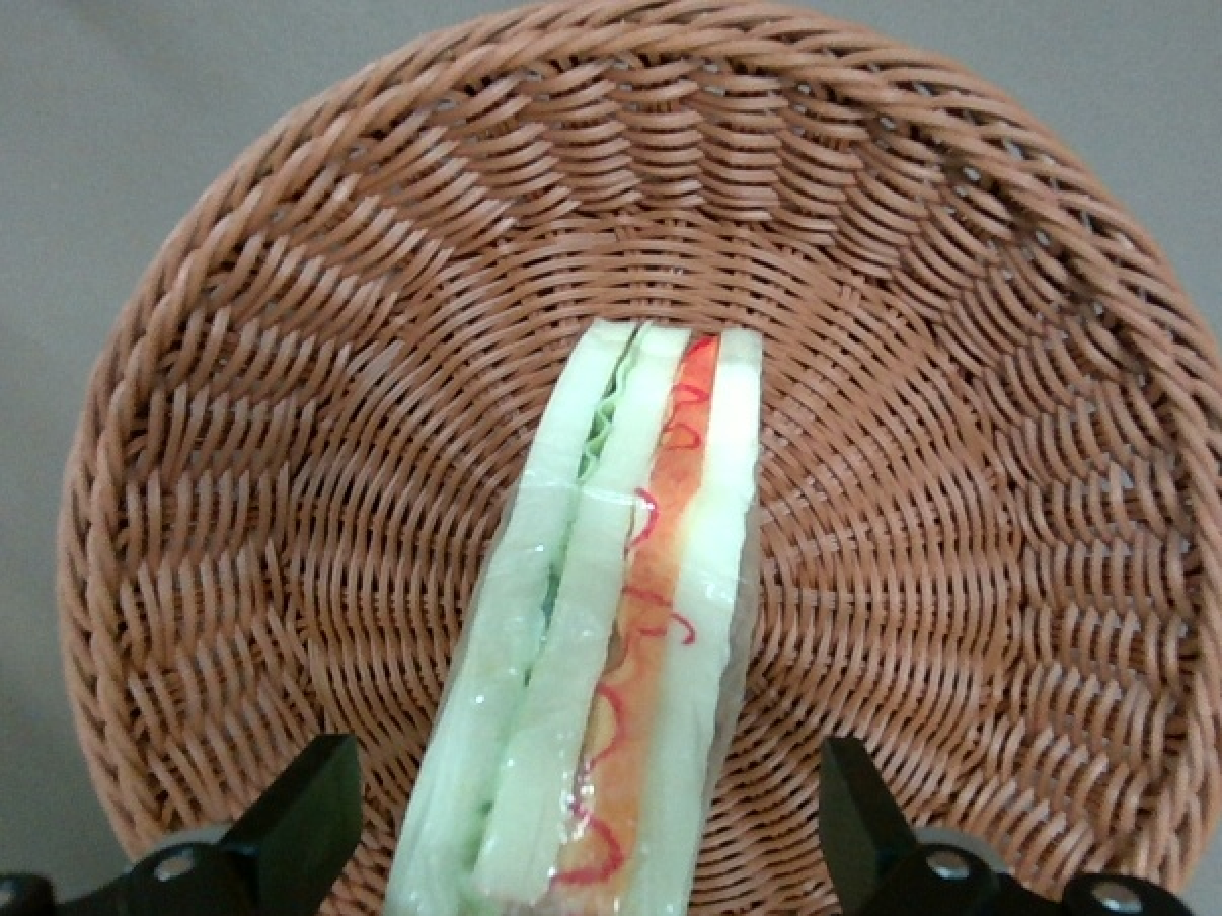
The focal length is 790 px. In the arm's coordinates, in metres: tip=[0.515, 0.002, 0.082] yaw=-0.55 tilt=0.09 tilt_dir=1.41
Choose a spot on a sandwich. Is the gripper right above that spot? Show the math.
Sandwich: at (608, 671)
Spot straight below the gripper: (595, 748)
Offset right in the image ≈ 0.005 m
Offset up in the image ≈ 0.023 m
Image right, in the arm's axes = (cos(yaw), sin(yaw)) = (cos(-0.55), sin(-0.55)) = (0.853, -0.523)
Image up, in the arm's axes = (-sin(yaw), cos(yaw)) = (0.523, 0.853)
Move = offset right × image right + offset up × image up = 0.005 × (0.853, -0.523) + 0.023 × (0.523, 0.853) = (0.016, 0.017) m
New position = tip + move = (0.515, 0.002) + (0.016, 0.017) = (0.531, 0.019) m
Length of the move = √(0.016² + 0.017²) = 0.023 m
Lined up (within 0.02 m)? 0.023 ≥ 0.02, so no
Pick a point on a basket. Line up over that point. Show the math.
Basket: at (975, 304)
Spot straight below the gripper: (595, 748)
Offset right in the image ≈ 0.097 m
Offset up in the image ≈ 0.098 m
Image right, in the arm's axes = (cos(yaw), sin(yaw)) = (cos(-0.55), sin(-0.55)) = (0.853, -0.523)
Image up, in the arm's axes = (-sin(yaw), cos(yaw)) = (0.523, 0.853)
Move = offset right × image right + offset up × image up = 0.097 × (0.853, -0.523) + 0.098 × (0.523, 0.853) = (0.134, 0.033) m
New position = tip + move = (0.515, 0.002) + (0.134, 0.033) = (0.649, 0.035) m
Length of the move = √(0.134² + 0.033²) = 0.138 m
Lined up before moving (within 0.02 m)? 0.138 ≥ 0.02, so no
